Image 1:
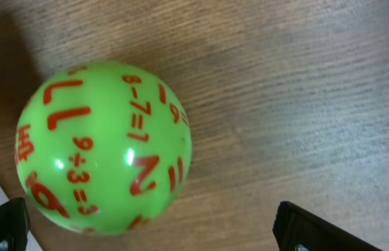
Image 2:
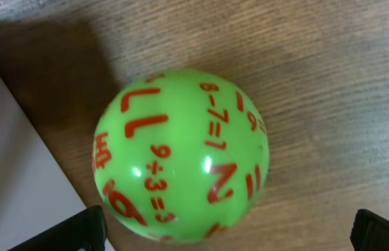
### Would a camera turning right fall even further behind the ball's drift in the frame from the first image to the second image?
No

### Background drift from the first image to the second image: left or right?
Right

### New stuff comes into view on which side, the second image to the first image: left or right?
Right

